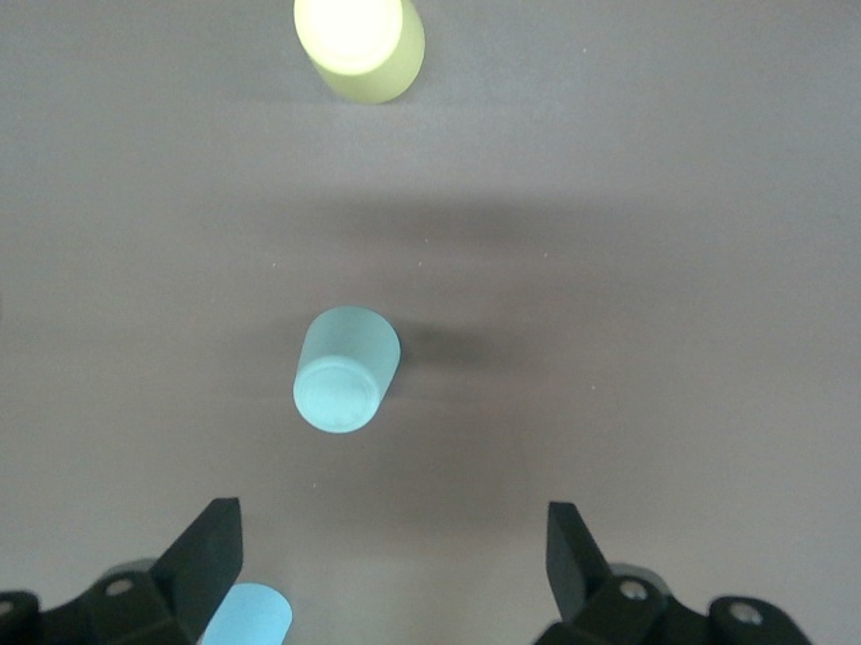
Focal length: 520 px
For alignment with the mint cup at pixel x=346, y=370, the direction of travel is left.
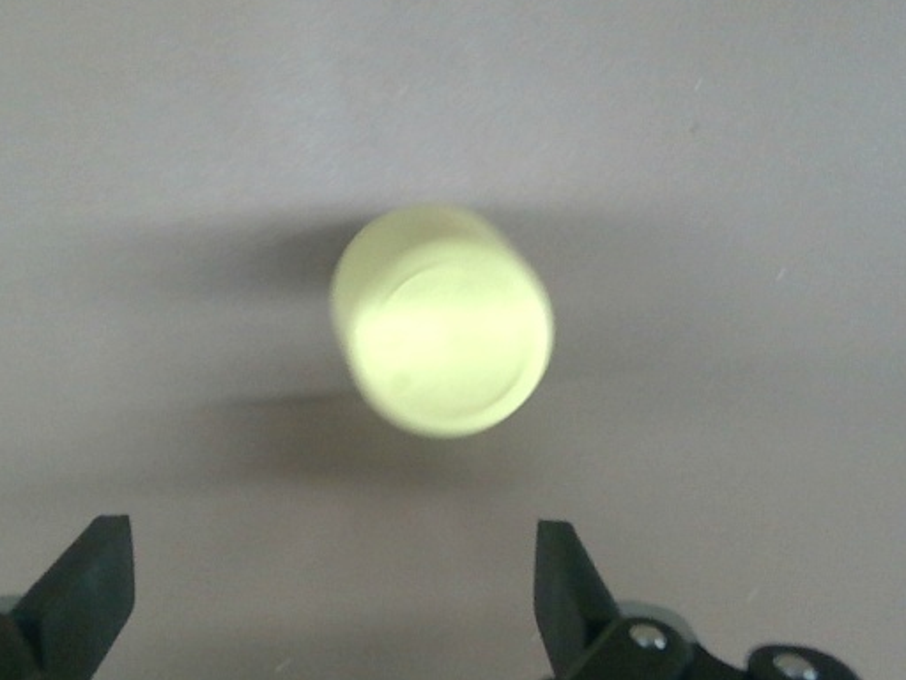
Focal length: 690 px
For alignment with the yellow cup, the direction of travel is right.
